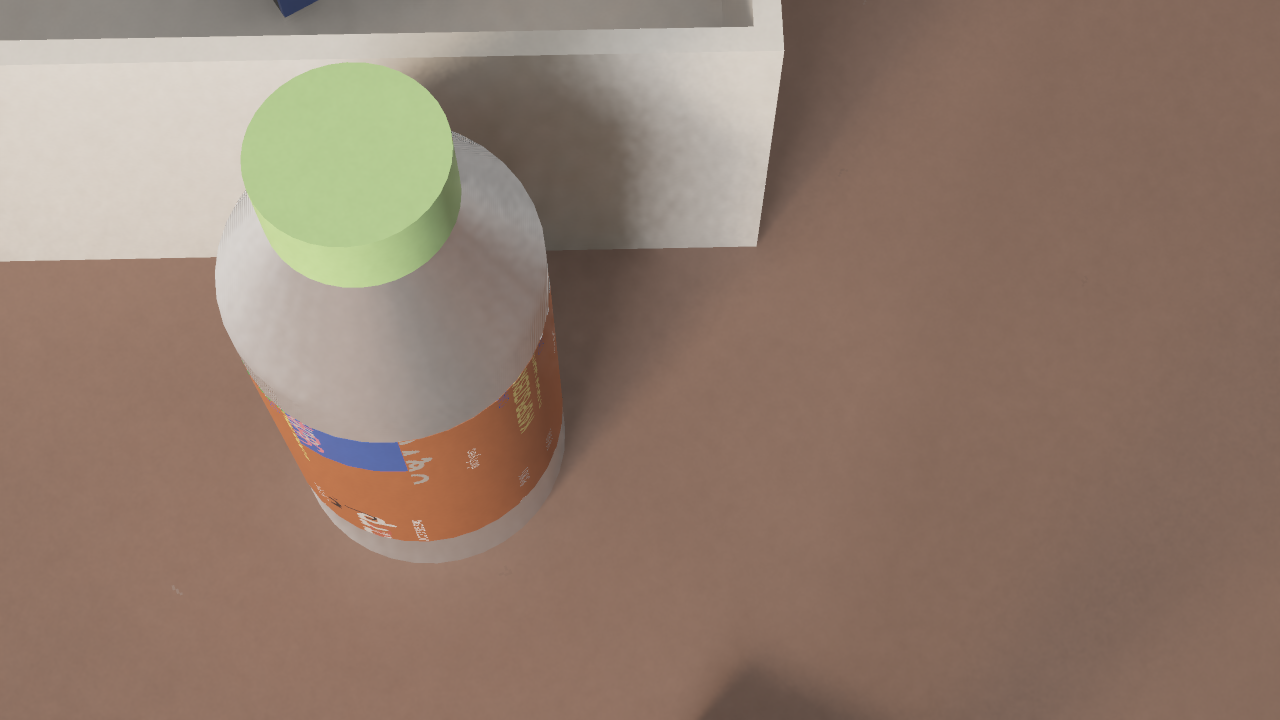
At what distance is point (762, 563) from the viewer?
13.38 inches

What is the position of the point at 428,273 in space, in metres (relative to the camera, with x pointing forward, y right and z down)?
(0.254, -0.031, -0.013)

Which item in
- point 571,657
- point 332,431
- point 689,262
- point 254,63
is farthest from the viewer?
point 689,262

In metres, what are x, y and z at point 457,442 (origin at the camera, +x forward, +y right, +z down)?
(0.284, -0.030, 0.014)

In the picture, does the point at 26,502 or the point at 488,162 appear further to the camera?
the point at 26,502

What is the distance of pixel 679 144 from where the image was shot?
1.072ft

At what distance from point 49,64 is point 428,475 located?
0.10 m

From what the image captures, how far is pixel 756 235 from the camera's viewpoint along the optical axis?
36.2 centimetres

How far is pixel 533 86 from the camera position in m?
0.31

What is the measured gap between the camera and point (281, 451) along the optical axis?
1.144ft

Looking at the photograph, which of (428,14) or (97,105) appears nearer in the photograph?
(97,105)

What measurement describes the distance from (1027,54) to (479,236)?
6.86 inches

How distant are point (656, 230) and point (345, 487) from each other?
3.66 inches

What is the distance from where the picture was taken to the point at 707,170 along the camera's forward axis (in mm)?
336

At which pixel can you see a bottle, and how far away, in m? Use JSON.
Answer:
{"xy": [394, 314], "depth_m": 0.255}

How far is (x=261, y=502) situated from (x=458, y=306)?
0.341 feet

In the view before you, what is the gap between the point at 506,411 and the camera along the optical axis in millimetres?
287

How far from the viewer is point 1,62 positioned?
0.30m
